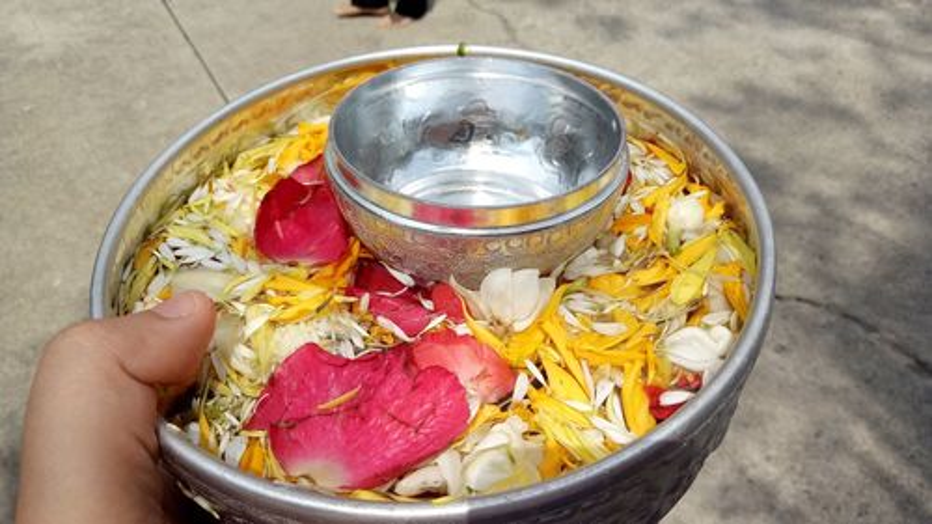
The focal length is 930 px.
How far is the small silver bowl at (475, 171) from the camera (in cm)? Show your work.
Edges: (325, 167), (629, 167)
True size ≈ 12.2 cm
Size in the image = 629 - 325 = 304 px
Distance = focal length × true size / size in the image = 930 × 12.2 / 304 = 37.3 cm
